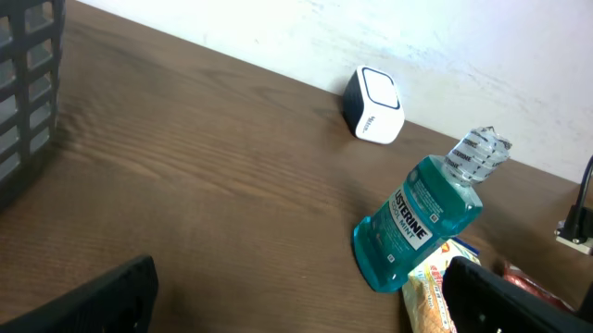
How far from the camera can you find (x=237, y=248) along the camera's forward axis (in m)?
0.274

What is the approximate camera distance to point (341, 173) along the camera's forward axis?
42.8 cm

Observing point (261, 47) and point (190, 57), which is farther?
point (261, 47)

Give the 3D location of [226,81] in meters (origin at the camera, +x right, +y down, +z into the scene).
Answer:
(-0.118, -0.140, 0.490)

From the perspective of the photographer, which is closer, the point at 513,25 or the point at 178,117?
the point at 178,117

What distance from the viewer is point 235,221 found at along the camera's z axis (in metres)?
0.295

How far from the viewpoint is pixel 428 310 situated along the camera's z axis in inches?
9.98

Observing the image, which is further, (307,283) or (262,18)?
(262,18)

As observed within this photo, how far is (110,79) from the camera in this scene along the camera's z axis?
0.378 m

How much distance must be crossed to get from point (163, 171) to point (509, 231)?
538mm

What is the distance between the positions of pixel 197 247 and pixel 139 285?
182mm

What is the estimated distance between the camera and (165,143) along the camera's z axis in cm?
33.4

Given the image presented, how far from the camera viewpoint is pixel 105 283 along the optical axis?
0.236 feet

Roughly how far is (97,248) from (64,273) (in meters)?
0.025

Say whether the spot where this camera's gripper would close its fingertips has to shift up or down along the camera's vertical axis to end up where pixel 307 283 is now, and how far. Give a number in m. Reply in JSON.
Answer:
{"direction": "down", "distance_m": 0.073}

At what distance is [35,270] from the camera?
201 mm

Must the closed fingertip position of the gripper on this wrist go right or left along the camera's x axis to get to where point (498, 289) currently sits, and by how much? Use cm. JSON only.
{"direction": "right", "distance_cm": 4.9}

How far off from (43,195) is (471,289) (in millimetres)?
298

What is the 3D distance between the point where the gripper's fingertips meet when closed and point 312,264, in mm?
210

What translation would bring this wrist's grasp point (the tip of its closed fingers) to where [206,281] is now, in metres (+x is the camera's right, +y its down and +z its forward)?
(-0.074, 0.058, 0.146)

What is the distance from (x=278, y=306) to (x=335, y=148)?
27.6cm

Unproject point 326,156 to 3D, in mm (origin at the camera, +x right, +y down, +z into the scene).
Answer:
(41, -16, 446)

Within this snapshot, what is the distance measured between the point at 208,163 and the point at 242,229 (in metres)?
0.093

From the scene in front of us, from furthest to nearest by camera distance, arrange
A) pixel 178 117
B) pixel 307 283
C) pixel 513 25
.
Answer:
1. pixel 513 25
2. pixel 178 117
3. pixel 307 283

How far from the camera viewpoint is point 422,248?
0.837ft

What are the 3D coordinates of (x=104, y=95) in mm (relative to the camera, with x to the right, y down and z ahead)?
(-229, -85, 351)

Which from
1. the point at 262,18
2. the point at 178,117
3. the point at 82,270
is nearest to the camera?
the point at 82,270
